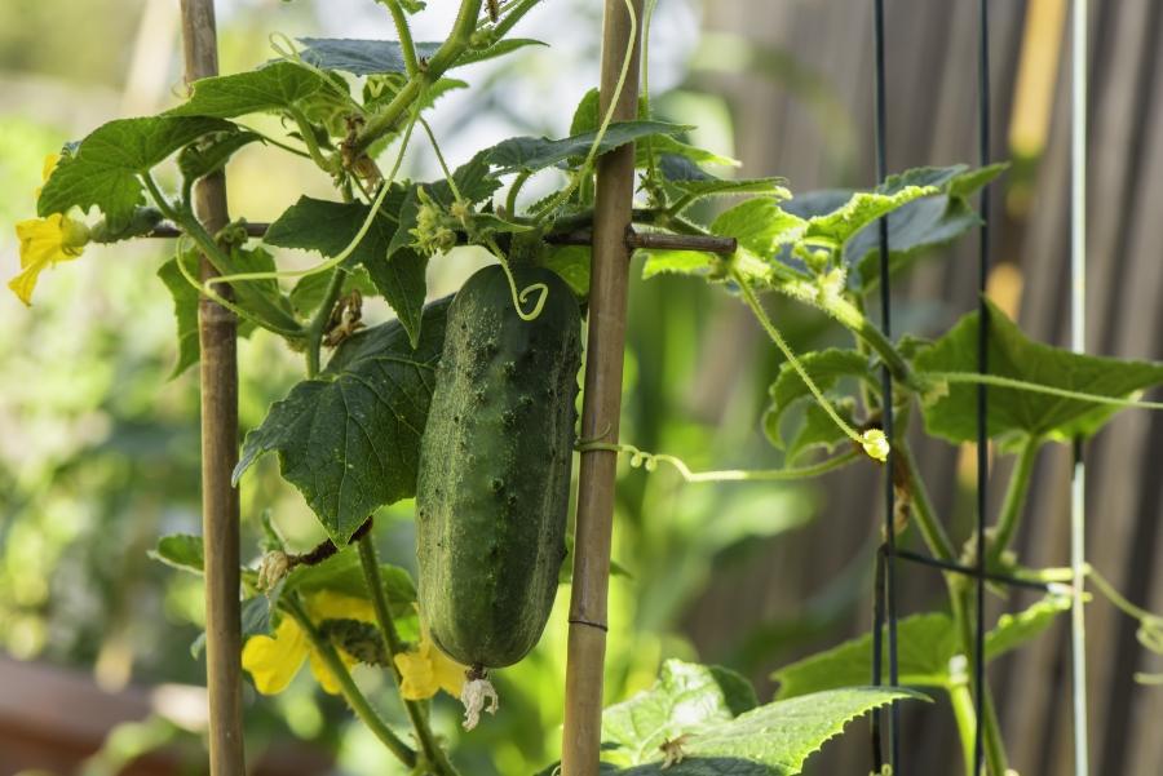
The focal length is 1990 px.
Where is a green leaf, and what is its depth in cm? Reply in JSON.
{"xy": [724, 730], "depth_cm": 76.8}
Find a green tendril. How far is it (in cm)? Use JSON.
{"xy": [717, 475], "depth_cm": 77.9}
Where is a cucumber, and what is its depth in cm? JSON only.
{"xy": [498, 468], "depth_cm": 69.7}
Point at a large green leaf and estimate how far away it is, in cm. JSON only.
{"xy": [914, 651], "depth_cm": 96.6}
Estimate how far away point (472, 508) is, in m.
0.696
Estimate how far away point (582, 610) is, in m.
0.728
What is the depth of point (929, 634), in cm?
95.1
